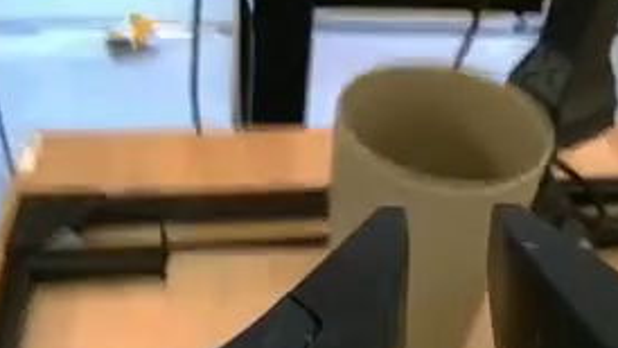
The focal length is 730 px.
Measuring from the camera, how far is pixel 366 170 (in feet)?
0.777

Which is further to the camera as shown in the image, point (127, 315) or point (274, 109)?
point (274, 109)

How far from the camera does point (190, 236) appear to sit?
1.879ft

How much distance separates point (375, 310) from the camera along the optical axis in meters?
0.071

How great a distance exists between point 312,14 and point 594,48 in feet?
1.468

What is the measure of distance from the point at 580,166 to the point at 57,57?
1969mm

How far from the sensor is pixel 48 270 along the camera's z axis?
534 millimetres

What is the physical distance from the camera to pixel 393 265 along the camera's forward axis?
83mm

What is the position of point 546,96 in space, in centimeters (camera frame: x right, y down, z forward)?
(16.5, -5.4, 48.9)

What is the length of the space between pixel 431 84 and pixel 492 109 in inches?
0.99

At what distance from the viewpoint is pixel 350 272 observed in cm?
8.1

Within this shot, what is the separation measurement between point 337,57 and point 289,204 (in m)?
1.806

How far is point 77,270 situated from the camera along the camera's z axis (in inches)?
21.20

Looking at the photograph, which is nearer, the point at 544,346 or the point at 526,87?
the point at 544,346

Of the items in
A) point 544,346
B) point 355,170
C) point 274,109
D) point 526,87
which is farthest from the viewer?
point 274,109

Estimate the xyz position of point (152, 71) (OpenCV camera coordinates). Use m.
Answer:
(-0.476, -0.320, 2.292)

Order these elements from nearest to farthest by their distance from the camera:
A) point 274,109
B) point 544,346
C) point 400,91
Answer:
point 544,346 → point 400,91 → point 274,109

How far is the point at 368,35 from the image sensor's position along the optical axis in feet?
8.186

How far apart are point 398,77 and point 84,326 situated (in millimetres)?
331

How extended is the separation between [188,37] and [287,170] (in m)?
1.911

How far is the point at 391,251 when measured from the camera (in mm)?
87

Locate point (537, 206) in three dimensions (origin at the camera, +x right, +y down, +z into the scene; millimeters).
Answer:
(184, 26, 572)
